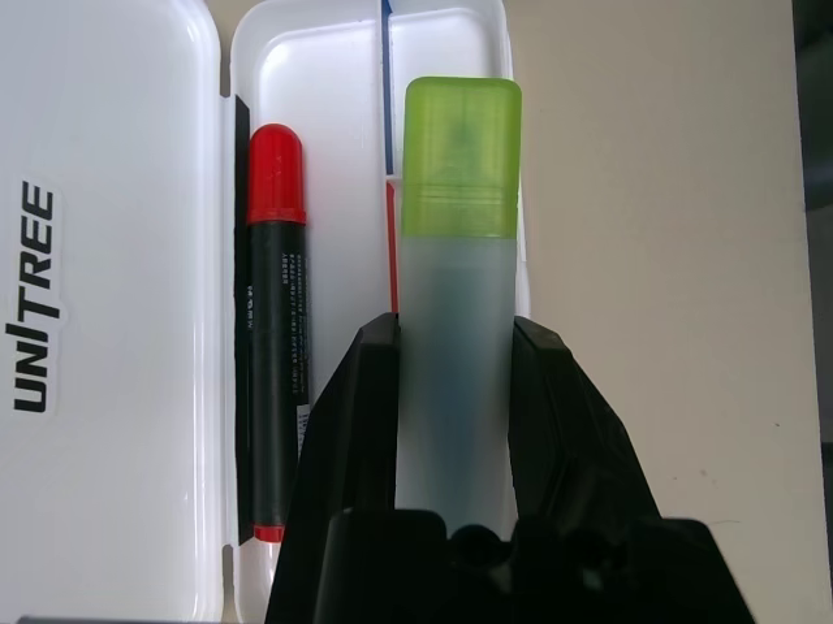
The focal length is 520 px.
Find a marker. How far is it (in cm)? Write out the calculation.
Pixel: (276, 169)
Edges: (252, 333), (307, 332)
Apparent size = sqrt((307 - 252)^2 + (333 - 332)^2) = 55 px
Real size: about 1.6 cm
Distance = focal length * real size / apparent size = 520 * 1.6 / 55 = 15.1 cm
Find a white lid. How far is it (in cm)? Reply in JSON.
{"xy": [111, 477], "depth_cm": 12.7}
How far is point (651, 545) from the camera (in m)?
0.06
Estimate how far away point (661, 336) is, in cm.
14.7
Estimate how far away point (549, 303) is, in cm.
15.3
